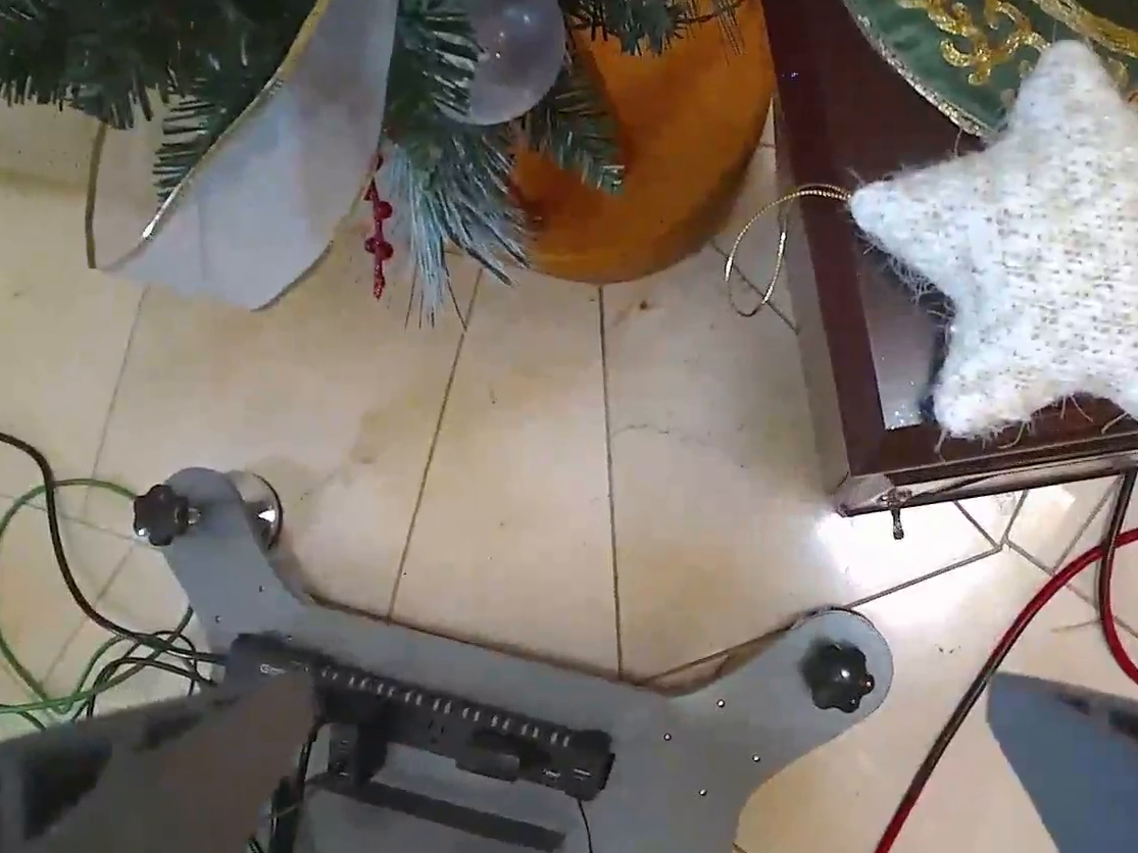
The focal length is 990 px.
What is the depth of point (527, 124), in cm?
51.6
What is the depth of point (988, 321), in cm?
28.0
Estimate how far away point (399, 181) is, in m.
0.50
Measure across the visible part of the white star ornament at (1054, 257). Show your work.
Real span ≈ 11.0 cm
Edges: (1010, 426), (1106, 66)
Apparent span = √((1106 − 1010)² + (426 − 66)²) = 373 px
